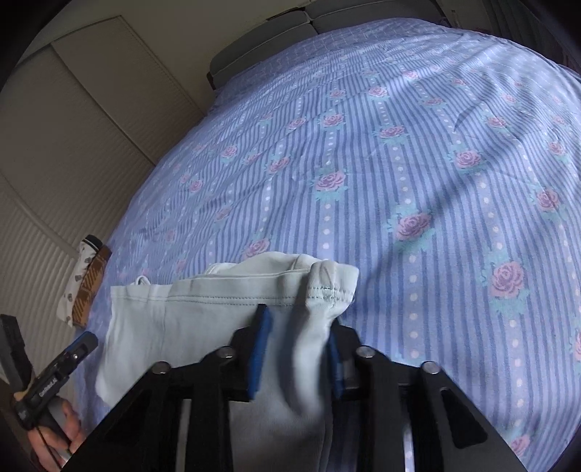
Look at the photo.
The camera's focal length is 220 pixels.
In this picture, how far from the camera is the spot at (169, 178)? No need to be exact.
457 millimetres

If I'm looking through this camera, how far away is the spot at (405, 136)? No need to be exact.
141 millimetres

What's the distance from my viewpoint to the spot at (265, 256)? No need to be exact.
130 millimetres

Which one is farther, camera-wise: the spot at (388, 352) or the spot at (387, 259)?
The spot at (387, 259)

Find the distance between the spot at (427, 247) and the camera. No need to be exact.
99 millimetres

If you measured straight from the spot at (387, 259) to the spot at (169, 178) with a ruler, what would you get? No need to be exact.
523 millimetres

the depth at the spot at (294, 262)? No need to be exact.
117 millimetres

